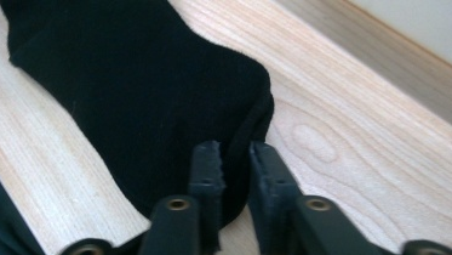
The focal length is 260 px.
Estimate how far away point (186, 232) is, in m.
0.057
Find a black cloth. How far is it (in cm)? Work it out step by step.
Pixel: (158, 91)
Edge pixels: (86, 135), (200, 38)
Apparent span = sqrt((200 - 86)^2 + (135 - 38)^2) = 150 px
Real span ≈ 7.9 cm
Distance from the camera = focal length * real span / apparent span = 260 * 7.9 / 150 = 13.7 cm
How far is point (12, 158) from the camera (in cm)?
14.6
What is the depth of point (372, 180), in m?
0.118
